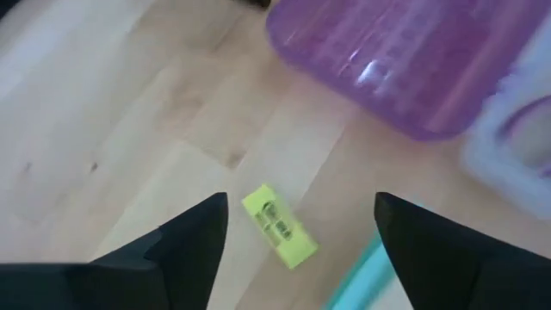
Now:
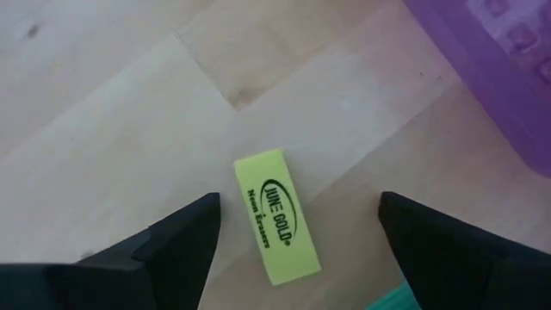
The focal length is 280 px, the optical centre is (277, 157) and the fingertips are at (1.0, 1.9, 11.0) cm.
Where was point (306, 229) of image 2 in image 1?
[297, 225]
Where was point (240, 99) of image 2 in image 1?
[233, 162]
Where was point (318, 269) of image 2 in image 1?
[314, 249]
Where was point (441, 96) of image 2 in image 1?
[349, 120]
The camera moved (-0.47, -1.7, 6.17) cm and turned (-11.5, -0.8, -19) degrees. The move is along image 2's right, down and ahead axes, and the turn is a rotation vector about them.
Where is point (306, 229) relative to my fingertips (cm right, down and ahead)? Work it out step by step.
In image 1: (297, 225)
Lens distortion: small
Corrected for the turn = (297, 225) rotated by (11.5, 0.8, 19) degrees = (287, 172)
Shift in y = 172 − 229 = -57 px
Pixels from centre = 172 − 157 = 15 px
Depth = (focal length × move down − pixels from centre × move ahead) / shift = (280 × (-1.7) − 15 × 6.17) / (-57) = (-476 − 92.55) / (-57) = -568.55 / (-57) = 10.0 cm
Right of the camera = (x − centre x) × depth / focal length = (306 − 277) × 10.0 / 280 = 1.0 cm
Down from the camera = (y − centre y) × depth / focal length = (229 − 157) × 10.0 / 280 = 2.6 cm
Offset = (right, down, depth) − fingertips = (1.0, 2.6, 10.0) − (1.0, 1.9, 11.0) = (0.0, 0.7, -1.0) cm
Between the fingers? yes
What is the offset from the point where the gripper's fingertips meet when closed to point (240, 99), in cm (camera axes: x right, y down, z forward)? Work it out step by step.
In image 1: (233, 162)
Lens distortion: small
Corrected for the turn = (233, 162) rotated by (11.5, 0.8, 19) degrees = (246, 92)
Shift in y = 92 − 99 = -7 px, too small to triangulate
Estimated depth ≈ 11.1 cm
Right of the camera = (x − centre x) × depth / focal length = (240 − 277) × 11.1 / 280 = -1.5 cm
Down from the camera = (y − centre y) × depth / focal length = (99 − 157) × 11.1 / 280 = -2.3 cm
Offset = (right, down, depth) − fingertips = (-1.5, -2.3, 11.1) − (1.0, 1.9, 11.0) = (-2.5, -4.2, 0.1) cm
Between the fingers? no
